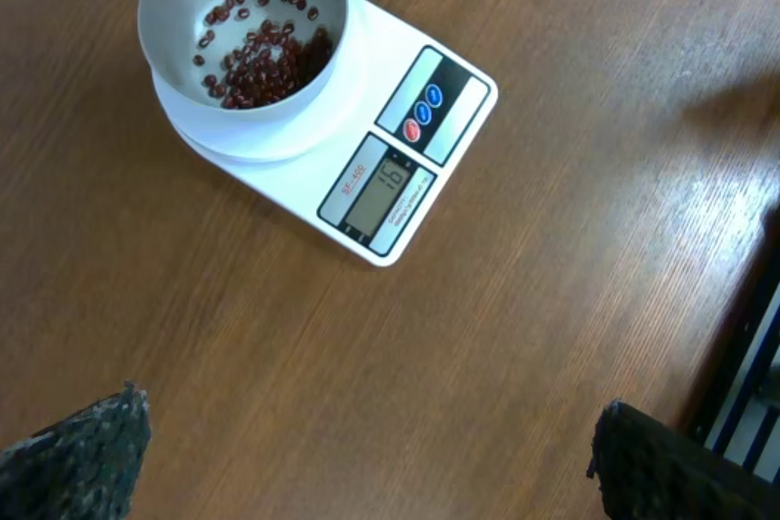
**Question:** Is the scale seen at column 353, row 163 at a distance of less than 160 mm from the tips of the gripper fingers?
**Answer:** no

